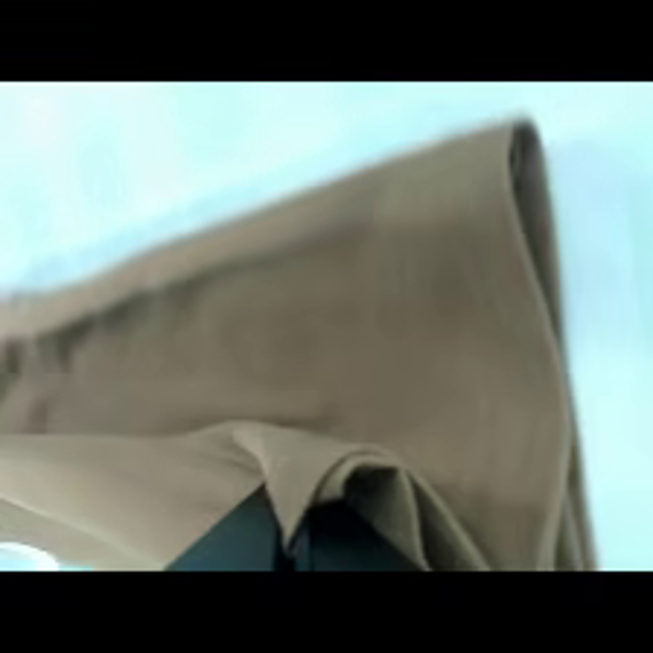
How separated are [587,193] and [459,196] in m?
0.034

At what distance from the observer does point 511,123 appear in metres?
0.174

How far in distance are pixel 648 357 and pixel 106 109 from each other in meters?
0.237

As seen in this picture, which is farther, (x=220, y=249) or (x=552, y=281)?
(x=220, y=249)

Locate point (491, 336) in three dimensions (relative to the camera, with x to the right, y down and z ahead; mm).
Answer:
(60, -8, 193)

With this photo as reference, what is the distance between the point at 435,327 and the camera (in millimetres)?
205

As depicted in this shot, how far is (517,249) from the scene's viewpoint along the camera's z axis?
181 millimetres

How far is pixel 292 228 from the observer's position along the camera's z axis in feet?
0.757

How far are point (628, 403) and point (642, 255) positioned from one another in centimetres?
3.9

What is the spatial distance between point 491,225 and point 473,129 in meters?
0.026

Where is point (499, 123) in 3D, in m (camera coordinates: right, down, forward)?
(0.057, -0.063, 0.176)

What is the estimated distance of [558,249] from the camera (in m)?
0.174

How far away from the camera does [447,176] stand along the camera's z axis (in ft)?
0.622

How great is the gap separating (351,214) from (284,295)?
0.040 metres

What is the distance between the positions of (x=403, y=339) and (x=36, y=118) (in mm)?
232

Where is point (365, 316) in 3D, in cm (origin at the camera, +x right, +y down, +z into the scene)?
(2.7, -1.5, 22.0)

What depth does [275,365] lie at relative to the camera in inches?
9.69

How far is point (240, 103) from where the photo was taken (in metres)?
0.237

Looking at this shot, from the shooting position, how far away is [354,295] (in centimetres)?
22.1

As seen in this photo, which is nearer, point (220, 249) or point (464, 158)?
point (464, 158)

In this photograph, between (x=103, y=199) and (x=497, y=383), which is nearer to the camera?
(x=497, y=383)
